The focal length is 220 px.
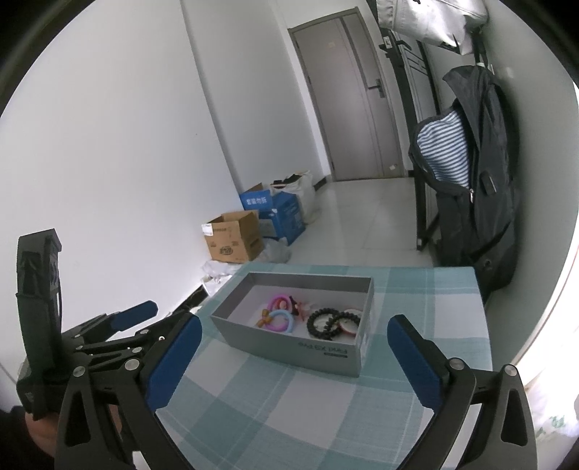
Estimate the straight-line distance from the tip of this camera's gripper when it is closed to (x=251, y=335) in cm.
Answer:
12.8

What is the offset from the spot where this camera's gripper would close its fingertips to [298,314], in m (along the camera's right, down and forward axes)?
(0.002, 0.048, 0.162)

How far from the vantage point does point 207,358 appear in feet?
0.882

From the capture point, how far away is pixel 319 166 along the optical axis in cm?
238.3

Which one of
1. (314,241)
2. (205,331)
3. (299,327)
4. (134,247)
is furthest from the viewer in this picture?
(314,241)

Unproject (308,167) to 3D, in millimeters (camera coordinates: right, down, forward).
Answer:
(132, -855, 2178)

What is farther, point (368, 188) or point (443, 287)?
point (368, 188)

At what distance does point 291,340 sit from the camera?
20.3 cm

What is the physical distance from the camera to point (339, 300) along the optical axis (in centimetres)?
28.0

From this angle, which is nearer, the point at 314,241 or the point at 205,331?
the point at 205,331

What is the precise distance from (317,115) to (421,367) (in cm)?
256.2

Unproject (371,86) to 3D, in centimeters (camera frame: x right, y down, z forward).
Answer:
(75.2, -163.8, 169.2)

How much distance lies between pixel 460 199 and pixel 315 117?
227.7cm

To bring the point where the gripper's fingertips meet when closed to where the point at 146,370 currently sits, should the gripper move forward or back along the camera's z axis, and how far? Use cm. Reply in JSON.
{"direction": "back", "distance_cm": 7.6}

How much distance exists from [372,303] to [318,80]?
2.519 metres

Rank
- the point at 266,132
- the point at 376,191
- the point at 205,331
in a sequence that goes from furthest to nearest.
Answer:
the point at 376,191 > the point at 266,132 > the point at 205,331

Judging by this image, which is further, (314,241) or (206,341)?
(314,241)

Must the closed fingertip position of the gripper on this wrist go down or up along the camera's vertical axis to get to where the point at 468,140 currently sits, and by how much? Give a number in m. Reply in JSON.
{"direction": "up", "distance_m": 0.226}

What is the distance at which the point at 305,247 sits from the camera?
134.4cm

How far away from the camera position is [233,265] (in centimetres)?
105.5

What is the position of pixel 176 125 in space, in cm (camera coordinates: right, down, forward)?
(-63.6, -67.2, 93.4)

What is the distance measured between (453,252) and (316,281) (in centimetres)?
29.2

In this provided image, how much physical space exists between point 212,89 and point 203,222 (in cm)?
89.1

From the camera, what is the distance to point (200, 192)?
1.128 metres

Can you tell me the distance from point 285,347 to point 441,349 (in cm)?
17.2

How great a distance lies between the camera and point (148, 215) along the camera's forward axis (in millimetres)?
889

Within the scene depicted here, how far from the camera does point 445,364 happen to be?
0.057 metres
